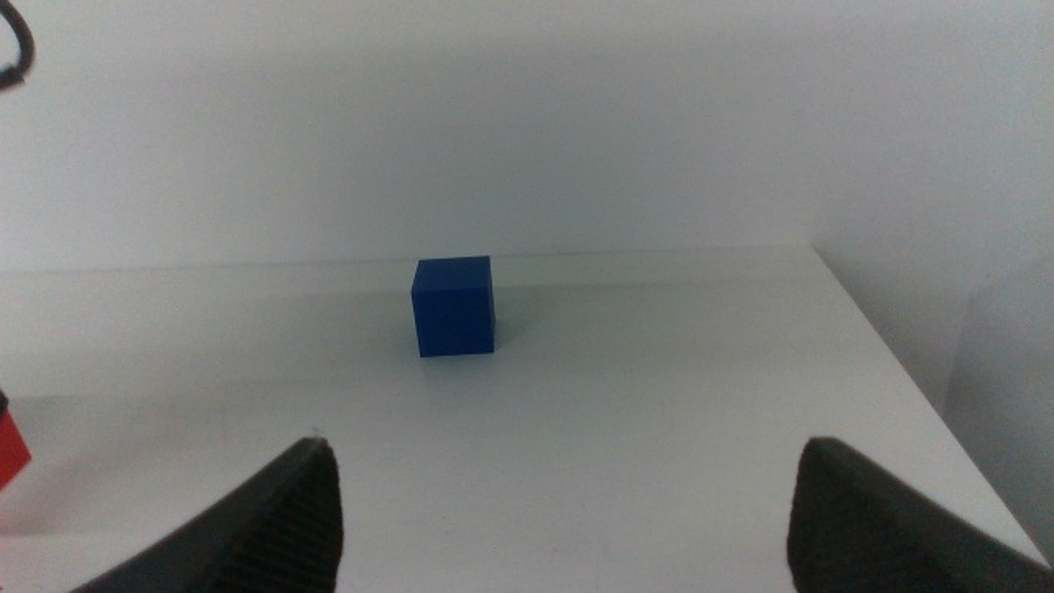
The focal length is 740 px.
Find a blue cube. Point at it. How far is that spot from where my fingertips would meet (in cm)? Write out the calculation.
Where the fingertips would meet: at (568, 493), depth ≈ 11.9 cm
Blue cube: at (452, 294), depth ≈ 48.3 cm
Forward = object depth - fingertip depth = 48.3 - 11.9 = 36.4 cm
Right of the fingertips ≈ -5.6 cm
Down from the fingertips ≈ -3.2 cm
Straight-line distance = sqrt(forward^2 + right^2 + down^2) = sqrt(36.4^2 + (-5.6)^2 + (-3.2)^2) = 37.0 cm
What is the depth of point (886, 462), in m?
0.398
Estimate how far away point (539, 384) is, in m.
0.477
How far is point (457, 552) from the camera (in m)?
0.353
